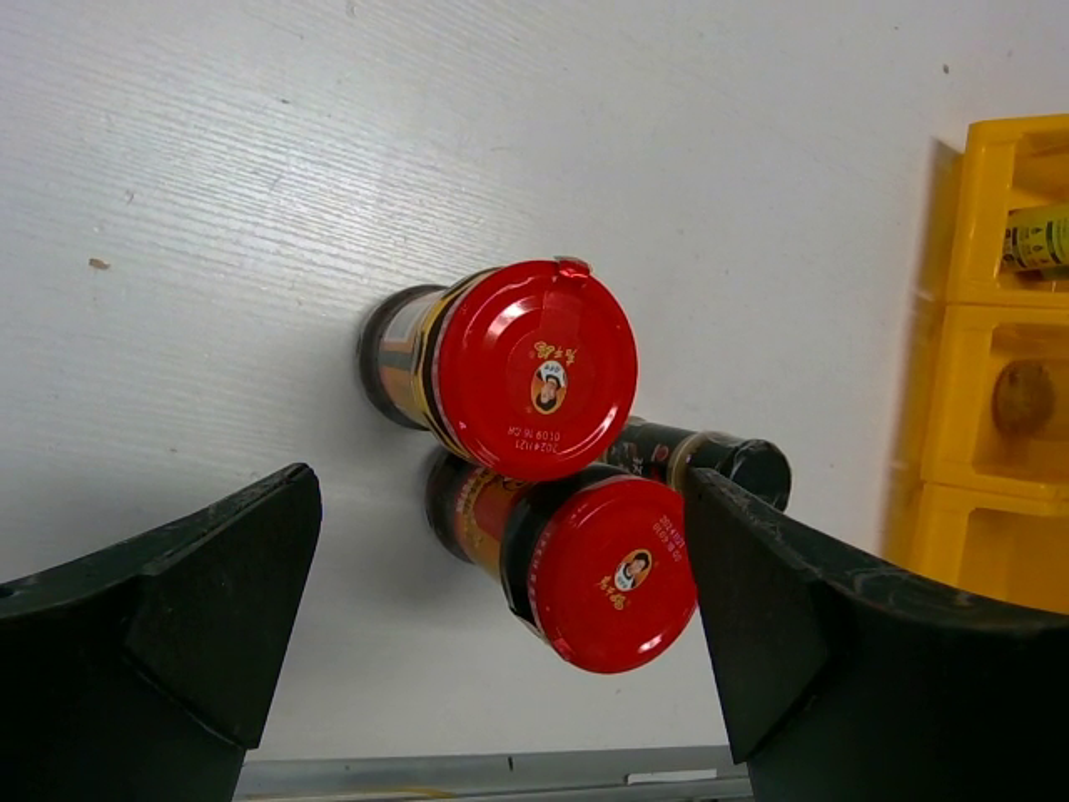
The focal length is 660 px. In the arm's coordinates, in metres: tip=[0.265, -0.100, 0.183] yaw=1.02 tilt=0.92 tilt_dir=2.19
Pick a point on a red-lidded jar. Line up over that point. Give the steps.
Red-lidded jar: pixel (513, 363)
Spot straight below the gripper: (344, 420)
Offset right in the picture ≈ 0.021 m
Offset up in the picture ≈ 0.027 m
Picture right, in the arm's axes = (cos(yaw), sin(yaw)) = (cos(1.02), sin(1.02)) = (0.523, 0.852)
Picture up, in the arm's axes = (-sin(yaw), cos(yaw)) = (-0.852, 0.523)
Move = offset right × picture right + offset up × picture up = 0.021 × (0.523, 0.852) + 0.027 × (-0.852, 0.523) = (-0.012, 0.032) m
New position = tip + move = (0.265, -0.100) + (-0.012, 0.032) = (0.253, -0.068) m
Distance to move = √((-0.012)² + 0.032²) = 0.034 m
Already lined up (within 0.02 m)? 0.034 ≥ 0.02, so no
